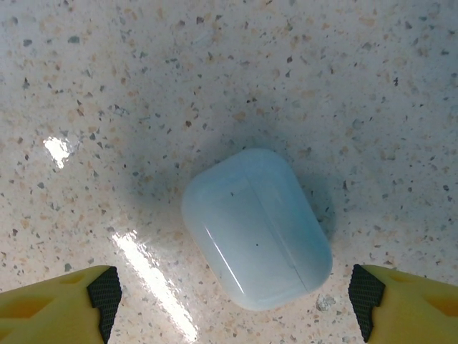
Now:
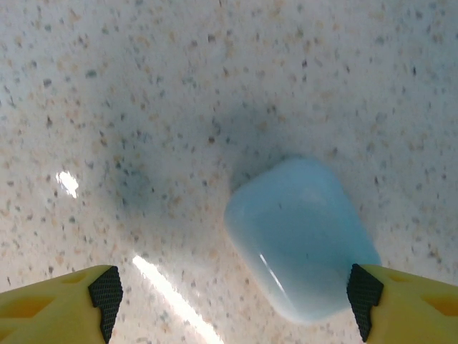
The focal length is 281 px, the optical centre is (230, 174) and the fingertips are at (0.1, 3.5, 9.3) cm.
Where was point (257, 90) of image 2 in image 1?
[239, 80]
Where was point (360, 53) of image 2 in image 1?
[346, 56]
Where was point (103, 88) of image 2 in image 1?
[85, 56]
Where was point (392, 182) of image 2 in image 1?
[360, 188]
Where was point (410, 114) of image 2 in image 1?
[386, 124]
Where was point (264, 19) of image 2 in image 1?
[255, 8]
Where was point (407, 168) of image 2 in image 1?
[376, 176]
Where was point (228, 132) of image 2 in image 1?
[206, 117]
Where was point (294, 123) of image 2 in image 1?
[272, 118]
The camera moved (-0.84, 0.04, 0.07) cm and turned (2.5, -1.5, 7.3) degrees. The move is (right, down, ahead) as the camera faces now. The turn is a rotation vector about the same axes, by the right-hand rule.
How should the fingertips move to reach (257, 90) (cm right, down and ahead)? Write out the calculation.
Match in image 1: (239, 80)
Lens distortion: small
With the camera's turn undone = (239, 80) rotated by (-2.5, 1.5, -7.3) degrees = (235, 93)
Parallax in x = 235 - 257 = -22 px
Pixels from centre = 235 - 230 = 5 px
Depth = (focal length * move right - pixels from centre * move ahead) / parallax = (281 * (-0.84) - 5 * 0.07) / (-22) = (-236.04 - 0.35) / (-22) = -236.39 / (-22) = 10.7 cm
Right of the camera = (x - centre x) * depth / focal length = (257 - 230) * 10.7 / 281 = 1.0 cm
Down from the camera = (y - centre y) * depth / focal length = (90 - 174) * 10.7 / 281 = -3.2 cm
From the fingertips = (right, down, depth) - fingertips = (1.0, -3.2, 10.7) - (0.1, 3.5, 9.3) = (0.9, -6.7, 1.4) cm
Would closing now pinch that exact spot? no
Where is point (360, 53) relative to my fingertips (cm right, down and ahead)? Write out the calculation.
Match in image 1: (346, 56)
Lens distortion: small
With the camera's turn undone = (346, 56) rotated by (-2.5, 1.5, -7.3) degrees = (337, 55)
Parallax in x = 337 - 360 = -23 px
Pixels from centre = 337 - 230 = 107 px
Depth = (focal length * move right - pixels from centre * move ahead) / parallax = (281 * (-0.84) - 107 * 0.07) / (-23) = (-236.04 - 7.49) / (-23) = -243.53 / (-23) = 10.6 cm
Right of the camera = (x - centre x) * depth / focal length = (360 - 230) * 10.6 / 281 = 4.9 cm
Down from the camera = (y - centre y) * depth / focal length = (53 - 174) * 10.6 / 281 = -4.6 cm
From the fingertips = (right, down, depth) - fingertips = (4.9, -4.6, 10.6) - (0.1, 3.5, 9.3) = (4.8, -8.1, 1.3) cm
Would closing now pinch that exact spot? no
